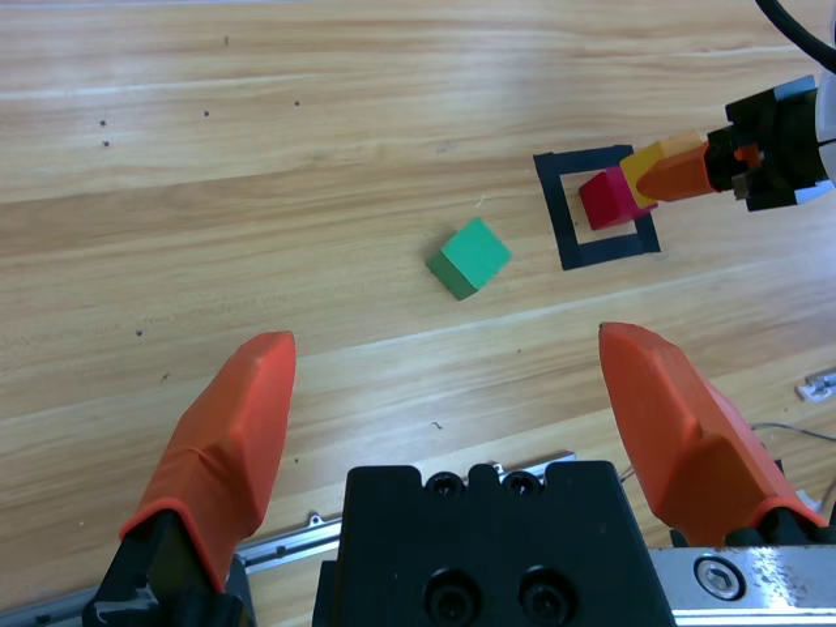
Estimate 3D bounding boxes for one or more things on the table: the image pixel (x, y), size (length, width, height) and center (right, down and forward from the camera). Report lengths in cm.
green cube: [474, 255], [4.6, 3.9, 4.0], [3.5, -3.8, 38.8] cm
red cube: [608, 200], [4.9, 2.7, 4.4], [15.8, -9.1, 42.6] cm

